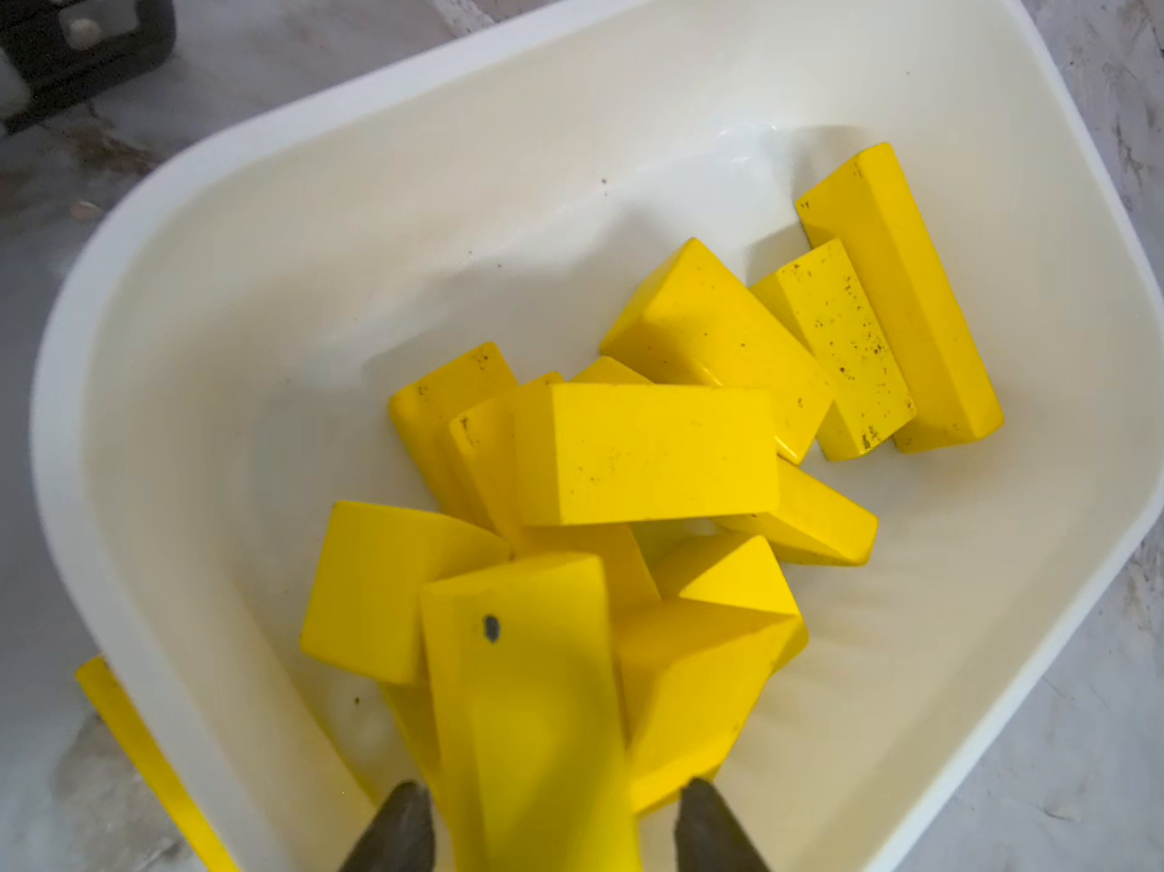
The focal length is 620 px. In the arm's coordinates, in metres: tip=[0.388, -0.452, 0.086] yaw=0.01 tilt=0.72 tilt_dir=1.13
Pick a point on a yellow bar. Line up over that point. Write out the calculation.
Yellow bar: pixel (530, 748)
Where the gripper would land: (548, 803)
Offset right in the image ≈ -0.003 m
Offset up in the image ≈ 0.008 m
Image right, in the arm's axes = (cos(yaw), sin(yaw)) = (cos(0.01), sin(0.01)) = (1.000, 0.010)
Image up, in the arm's axes = (-sin(yaw), cos(yaw)) = (-0.010, 1.000)
Move = offset right * image right + offset up * image up = -0.003 * (1.000, 0.010) + 0.008 * (-0.010, 1.000) = (-0.003, 0.008) m
Target = tip + move = (0.388, -0.452) + (-0.003, 0.008) = (0.385, -0.444) m
Length of the move = sqrt((-0.003)^2 + 0.008^2) = 0.009 m
Already lined up (within 0.02 m)? 0.009 < 0.02, so yes
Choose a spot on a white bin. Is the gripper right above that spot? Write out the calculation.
White bin: pixel (277, 288)
Where the gripper would land: (548, 803)
Offset right in the image ≈ -0.047 m
Offset up in the image ≈ 0.087 m
Image right, in the arm's axes = (cos(yaw), sin(yaw)) = (cos(0.01), sin(0.01)) = (1.000, 0.010)
Image up, in the arm's axes = (-sin(yaw), cos(yaw)) = (-0.010, 1.000)
Move = offset right * image right + offset up * image up = -0.047 * (1.000, 0.010) + 0.087 * (-0.010, 1.000) = (-0.048, 0.087) m
Target = tip + move = (0.388, -0.452) + (-0.048, 0.087) = (0.340, -0.365) m
Length of the move = sqrt((-0.048)^2 + 0.087^2) = 0.099 m
Lined up (within 0.02 m)? 0.099 >= 0.02, so no
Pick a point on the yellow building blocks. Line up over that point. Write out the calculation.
Yellow building blocks: pixel (645, 450)
Where the gripper would land: (548, 803)
Offset right in the image ≈ 0.023 m
Offset up in the image ≈ 0.055 m
Image right, in the arm's axes = (cos(yaw), sin(yaw)) = (cos(0.01), sin(0.01)) = (1.000, 0.010)
Image up, in the arm's axes = (-sin(yaw), cos(yaw)) = (-0.010, 1.000)
Move = offset right * image right + offset up * image up = 0.023 * (1.000, 0.010) + 0.055 * (-0.010, 1.000) = (0.022, 0.055) m
Target = tip + move = (0.388, -0.452) + (0.022, 0.055) = (0.410, -0.397) m
Length of the move = sqrt(0.022^2 + 0.055^2) = 0.059 m
Already lined up (within 0.02 m)? 0.059 >= 0.02, so no
